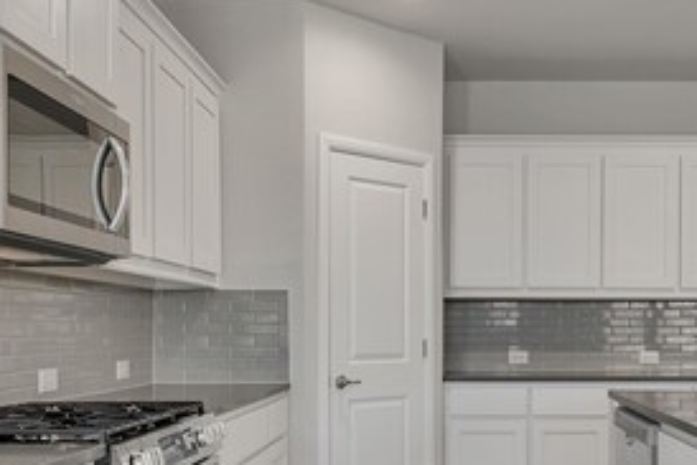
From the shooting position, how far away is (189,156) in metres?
3.73

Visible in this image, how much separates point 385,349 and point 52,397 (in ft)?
5.52

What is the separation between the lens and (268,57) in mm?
4271

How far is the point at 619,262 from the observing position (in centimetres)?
492

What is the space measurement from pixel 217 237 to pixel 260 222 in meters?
0.22

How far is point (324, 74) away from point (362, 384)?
4.81 feet

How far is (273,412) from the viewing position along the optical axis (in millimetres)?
3685

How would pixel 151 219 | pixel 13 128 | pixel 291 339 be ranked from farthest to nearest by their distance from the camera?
1. pixel 291 339
2. pixel 151 219
3. pixel 13 128

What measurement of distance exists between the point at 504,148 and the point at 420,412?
159cm

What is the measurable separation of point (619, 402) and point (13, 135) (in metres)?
2.19

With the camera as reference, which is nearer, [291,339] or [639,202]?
[291,339]

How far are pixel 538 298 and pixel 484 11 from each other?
1675 mm

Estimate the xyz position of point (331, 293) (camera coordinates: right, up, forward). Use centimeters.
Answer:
(-7, -29, 416)

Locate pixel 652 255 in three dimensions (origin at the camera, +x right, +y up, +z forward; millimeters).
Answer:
(1735, -127, 4904)

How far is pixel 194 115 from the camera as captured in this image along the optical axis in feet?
12.5

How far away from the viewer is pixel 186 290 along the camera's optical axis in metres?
4.22

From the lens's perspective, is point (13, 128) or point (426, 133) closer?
point (13, 128)

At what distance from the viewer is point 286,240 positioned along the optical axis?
415 centimetres

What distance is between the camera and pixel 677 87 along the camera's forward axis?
5377 millimetres

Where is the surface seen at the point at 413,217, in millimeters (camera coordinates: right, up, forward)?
(338, 71, 4527)

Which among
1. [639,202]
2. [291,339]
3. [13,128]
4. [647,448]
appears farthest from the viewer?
[639,202]

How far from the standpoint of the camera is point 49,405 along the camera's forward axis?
109 inches

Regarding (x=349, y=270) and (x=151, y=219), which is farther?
(x=349, y=270)
